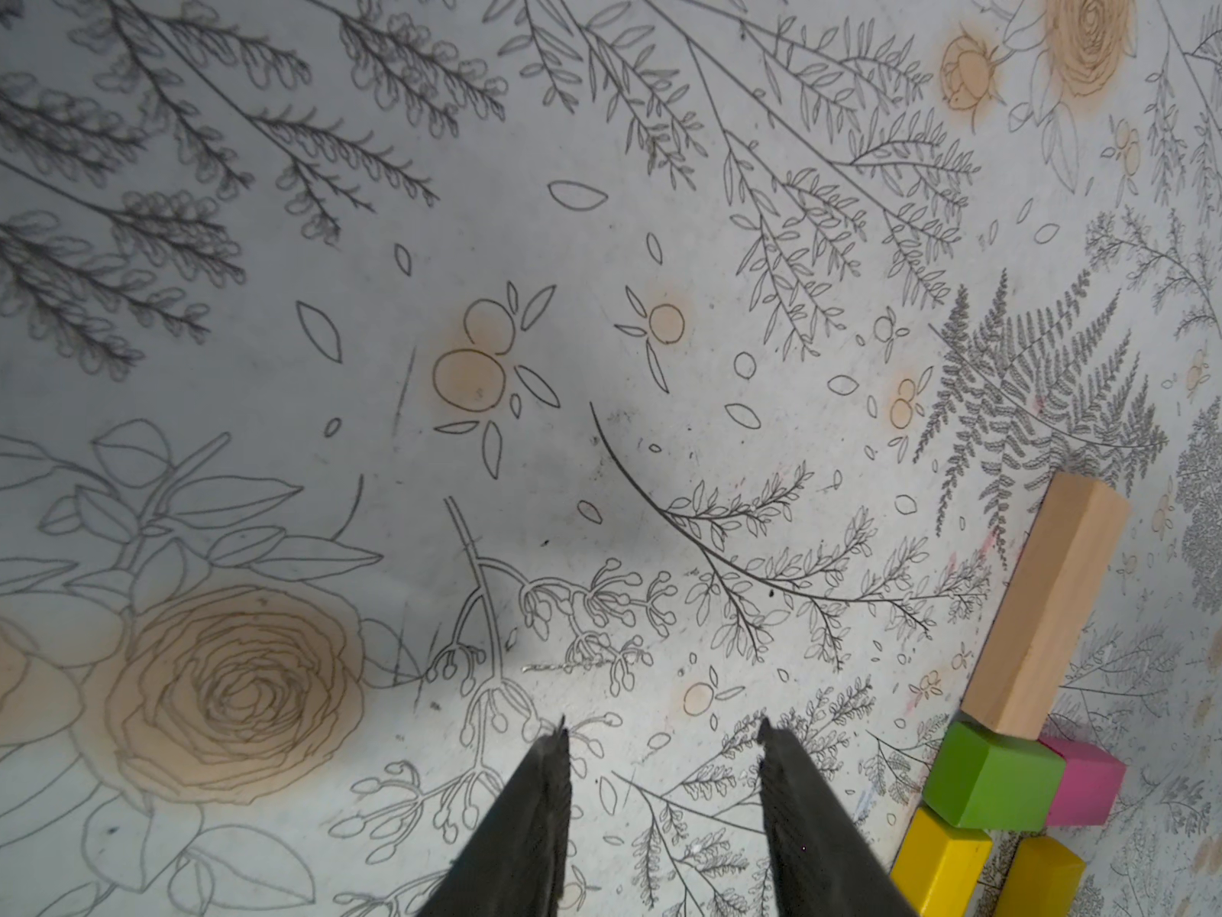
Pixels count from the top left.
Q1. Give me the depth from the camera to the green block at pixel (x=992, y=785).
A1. 18.1 centimetres

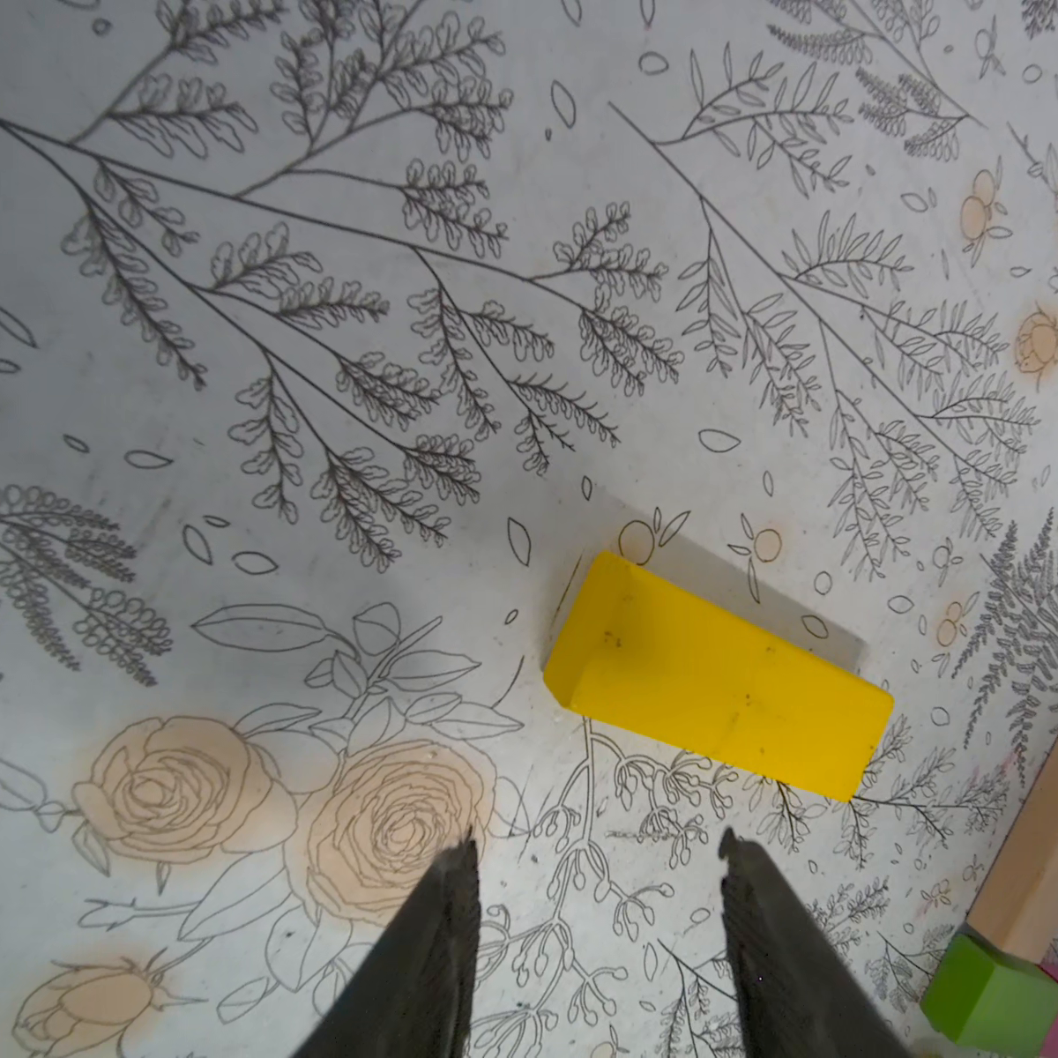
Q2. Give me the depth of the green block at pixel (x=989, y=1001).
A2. 20.6 centimetres

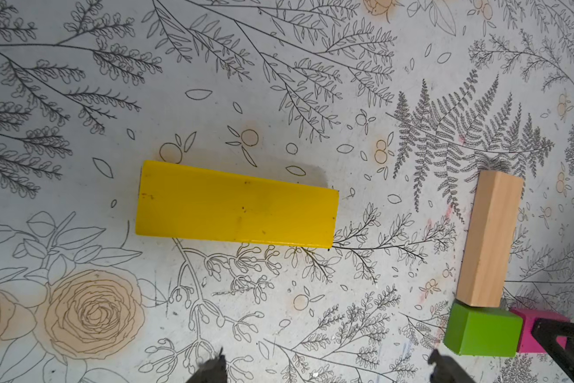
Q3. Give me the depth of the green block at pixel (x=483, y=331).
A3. 20.6 centimetres

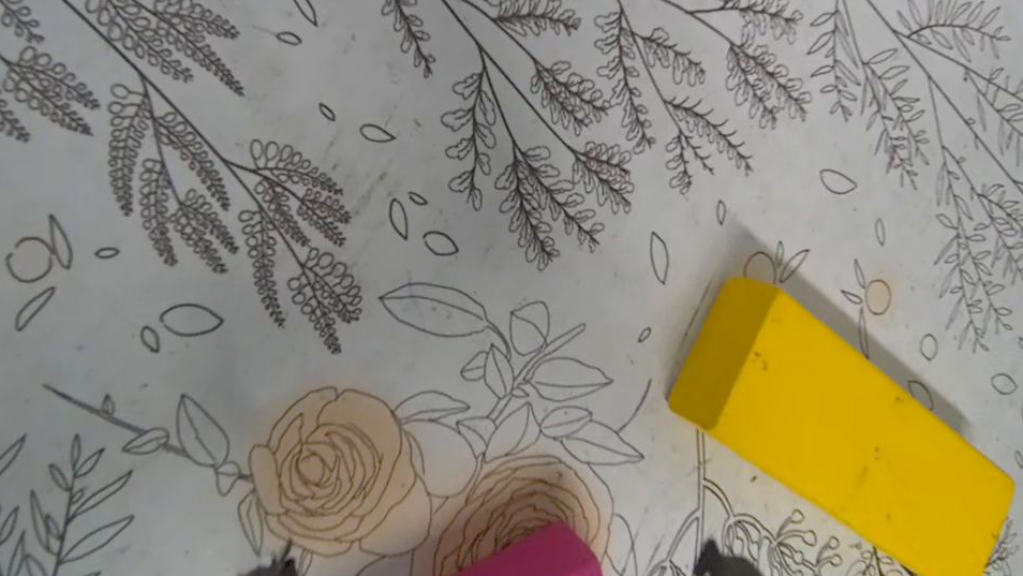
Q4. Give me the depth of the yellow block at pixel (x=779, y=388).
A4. 14.0 centimetres

